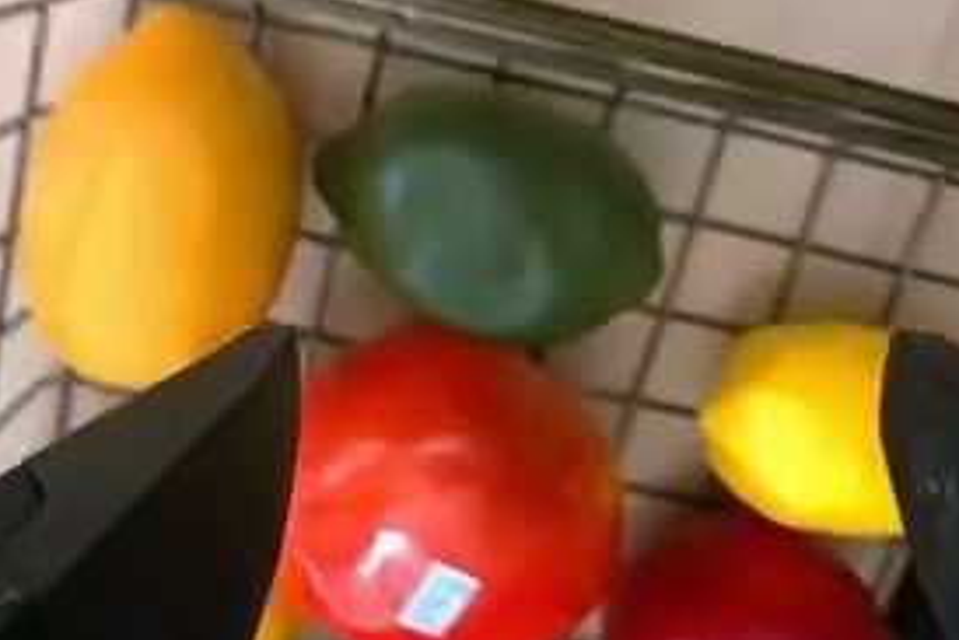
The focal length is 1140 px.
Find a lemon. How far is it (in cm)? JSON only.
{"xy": [796, 445], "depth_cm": 24.8}
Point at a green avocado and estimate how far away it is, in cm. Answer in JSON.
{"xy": [491, 204], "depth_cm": 22.6}
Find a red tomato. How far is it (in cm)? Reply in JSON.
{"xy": [453, 522], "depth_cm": 22.9}
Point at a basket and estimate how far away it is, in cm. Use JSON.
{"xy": [873, 204], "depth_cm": 28.5}
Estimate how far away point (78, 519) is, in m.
0.068
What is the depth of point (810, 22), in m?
0.268
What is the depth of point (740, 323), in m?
0.292
